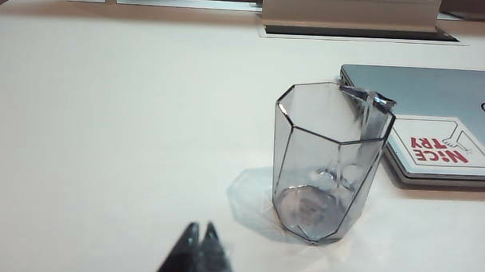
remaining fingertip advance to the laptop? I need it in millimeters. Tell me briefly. About 233 millimeters, forward only.
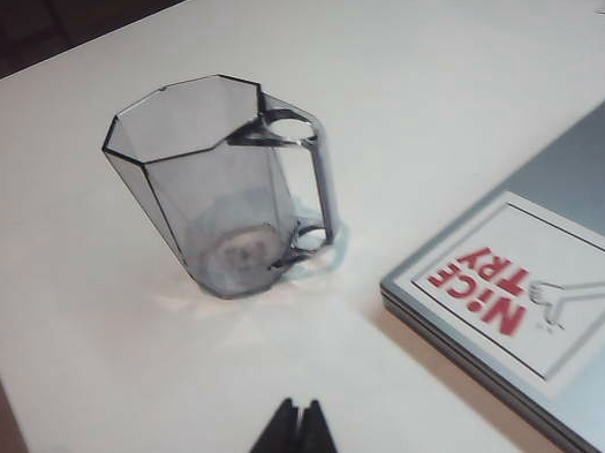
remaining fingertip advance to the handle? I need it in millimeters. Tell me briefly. About 160 millimeters, forward only.
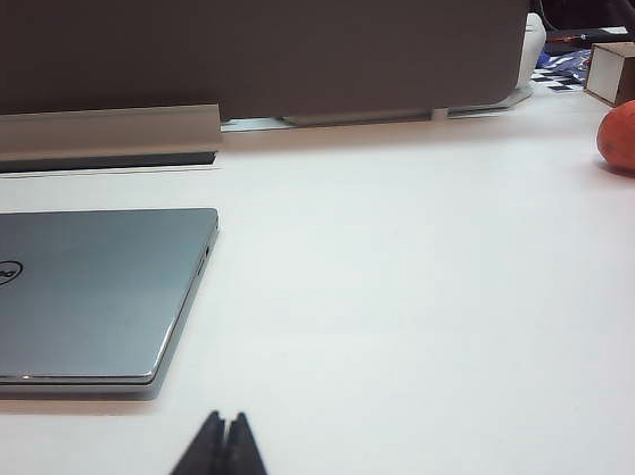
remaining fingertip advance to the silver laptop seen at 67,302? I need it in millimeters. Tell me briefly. About 231 millimeters, forward only.
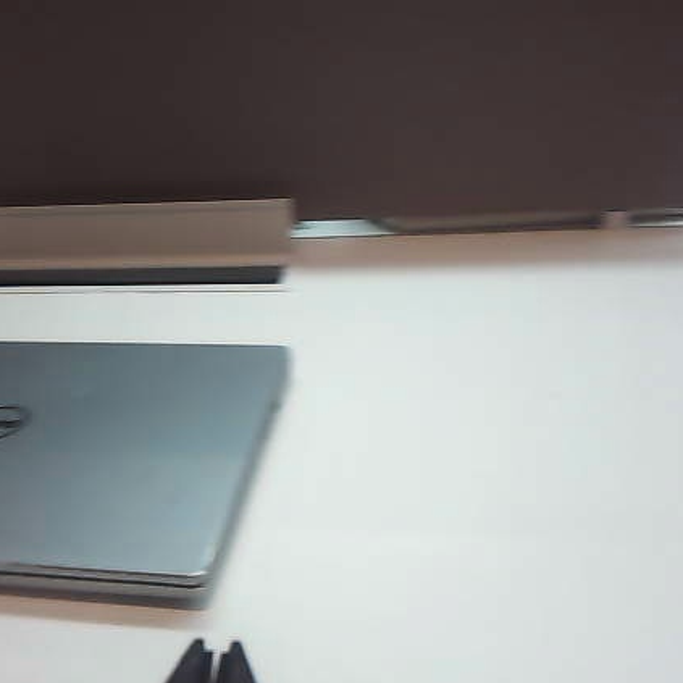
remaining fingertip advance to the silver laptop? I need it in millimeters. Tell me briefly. About 249 millimeters, forward only.
